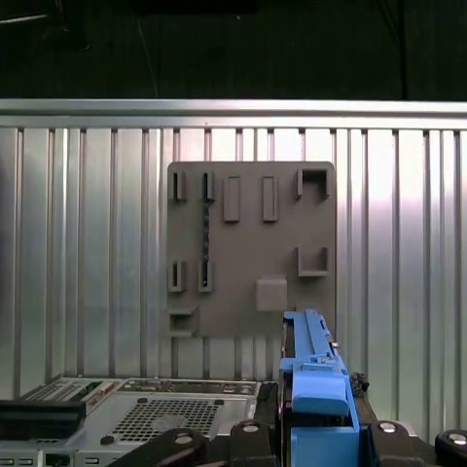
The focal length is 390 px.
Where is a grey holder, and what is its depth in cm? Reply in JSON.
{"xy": [253, 224], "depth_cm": 46.7}
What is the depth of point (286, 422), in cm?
12.2
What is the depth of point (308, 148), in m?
0.482
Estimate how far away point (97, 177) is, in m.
0.478
